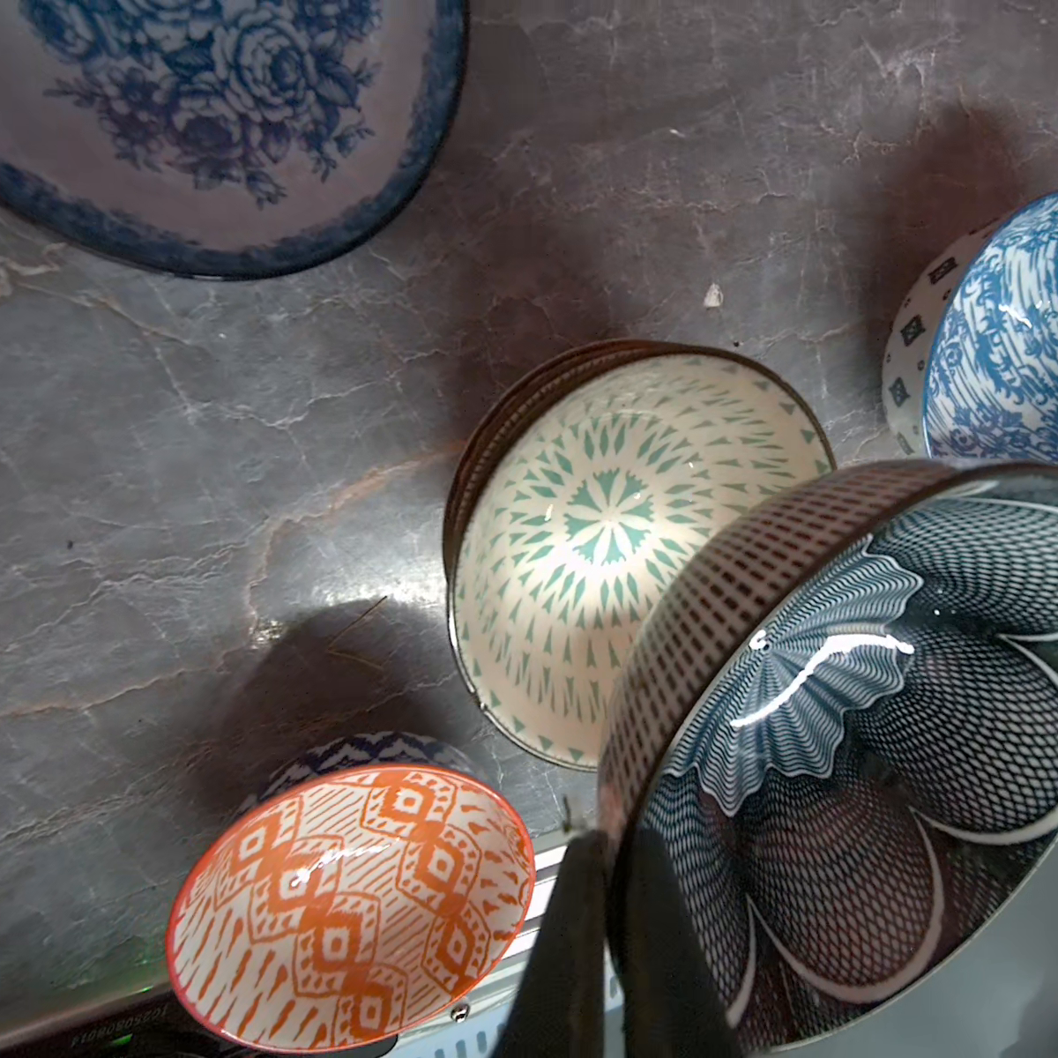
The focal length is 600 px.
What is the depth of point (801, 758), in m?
0.152
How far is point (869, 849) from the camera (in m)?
0.142
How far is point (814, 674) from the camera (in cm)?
15.0
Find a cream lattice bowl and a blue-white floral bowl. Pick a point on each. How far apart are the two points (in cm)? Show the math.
Cream lattice bowl: pixel (642, 438), depth ≈ 19.9 cm
Blue-white floral bowl: pixel (1018, 324), depth ≈ 27.7 cm
Gap across the image ≈ 18.9 cm
Depth gap = 27.7 - 19.9 = 7.8 cm
Total distance = √(gap across the image² + depth gap²) = √(18.9² + 7.8²) = 20.4 cm
